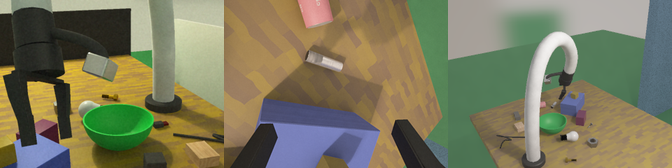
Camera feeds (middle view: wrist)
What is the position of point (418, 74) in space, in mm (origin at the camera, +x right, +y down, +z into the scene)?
(175, -21, 282)

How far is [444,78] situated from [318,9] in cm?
253.5

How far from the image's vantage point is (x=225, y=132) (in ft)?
0.494

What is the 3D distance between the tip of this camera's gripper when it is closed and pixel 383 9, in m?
0.206

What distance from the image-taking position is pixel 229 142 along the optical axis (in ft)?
0.507

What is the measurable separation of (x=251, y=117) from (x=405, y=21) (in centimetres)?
28.3

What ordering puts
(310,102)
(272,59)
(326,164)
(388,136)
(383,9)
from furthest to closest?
1. (388,136)
2. (383,9)
3. (310,102)
4. (272,59)
5. (326,164)

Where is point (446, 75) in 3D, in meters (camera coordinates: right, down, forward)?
(1.692, -0.137, 2.031)

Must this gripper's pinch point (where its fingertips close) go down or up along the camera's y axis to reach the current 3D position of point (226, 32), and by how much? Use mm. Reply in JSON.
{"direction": "up", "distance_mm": 83}

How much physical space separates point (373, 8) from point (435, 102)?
0.287m

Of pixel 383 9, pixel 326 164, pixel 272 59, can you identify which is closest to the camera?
pixel 326 164

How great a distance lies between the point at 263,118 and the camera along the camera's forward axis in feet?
0.363

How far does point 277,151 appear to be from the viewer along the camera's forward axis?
117mm

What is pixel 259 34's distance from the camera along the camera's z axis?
146mm

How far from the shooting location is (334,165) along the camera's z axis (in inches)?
5.17

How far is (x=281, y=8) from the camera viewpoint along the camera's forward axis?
150mm

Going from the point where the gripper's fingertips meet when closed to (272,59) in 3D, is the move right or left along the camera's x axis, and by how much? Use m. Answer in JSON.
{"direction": "left", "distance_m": 0.074}

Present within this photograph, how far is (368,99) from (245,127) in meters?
0.184

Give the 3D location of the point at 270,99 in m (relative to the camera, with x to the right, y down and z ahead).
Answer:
(-0.081, 0.019, 0.162)

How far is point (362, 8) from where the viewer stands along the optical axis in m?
0.194

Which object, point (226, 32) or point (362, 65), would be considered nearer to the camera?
point (226, 32)

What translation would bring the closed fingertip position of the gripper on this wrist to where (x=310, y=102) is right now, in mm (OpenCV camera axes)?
(-36, -5, 96)

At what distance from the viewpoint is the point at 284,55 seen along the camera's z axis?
0.161 meters

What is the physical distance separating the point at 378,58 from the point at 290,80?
148 millimetres

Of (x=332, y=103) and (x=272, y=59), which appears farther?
(x=332, y=103)

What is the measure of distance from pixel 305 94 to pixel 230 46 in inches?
3.84
